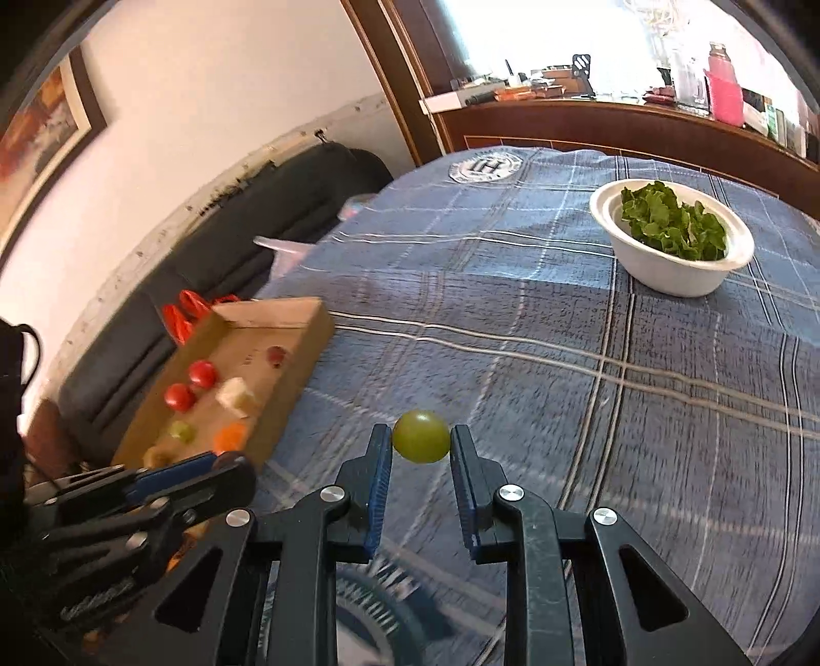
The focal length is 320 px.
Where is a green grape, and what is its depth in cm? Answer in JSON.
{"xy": [419, 433], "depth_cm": 12.1}
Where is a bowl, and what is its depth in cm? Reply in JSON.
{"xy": [673, 276], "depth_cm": 16.3}
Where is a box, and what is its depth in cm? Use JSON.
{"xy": [234, 336], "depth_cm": 35.2}
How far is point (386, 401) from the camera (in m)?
0.221
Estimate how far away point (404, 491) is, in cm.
17.2
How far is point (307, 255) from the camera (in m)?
0.441
